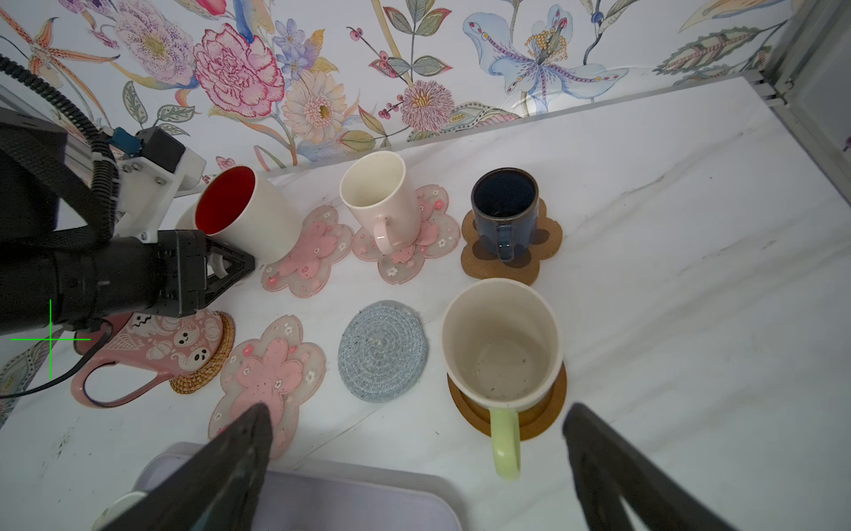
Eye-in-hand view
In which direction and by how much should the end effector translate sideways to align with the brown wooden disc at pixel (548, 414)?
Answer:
right by 4.7 in
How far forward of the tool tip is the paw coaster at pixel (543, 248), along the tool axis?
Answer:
about 9.4 in
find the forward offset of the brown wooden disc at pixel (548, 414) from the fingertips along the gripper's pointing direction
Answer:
about 4.3 in
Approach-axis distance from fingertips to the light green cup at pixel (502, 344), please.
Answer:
about 6.2 in
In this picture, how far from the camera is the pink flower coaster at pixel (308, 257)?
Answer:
about 17.8 in
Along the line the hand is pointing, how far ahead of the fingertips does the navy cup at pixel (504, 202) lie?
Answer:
about 10.2 in
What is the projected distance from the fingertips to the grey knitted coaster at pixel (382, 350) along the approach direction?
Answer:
about 7.6 in
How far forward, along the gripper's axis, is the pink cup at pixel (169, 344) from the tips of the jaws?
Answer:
about 8.3 in
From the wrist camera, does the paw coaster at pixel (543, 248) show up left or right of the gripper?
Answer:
right
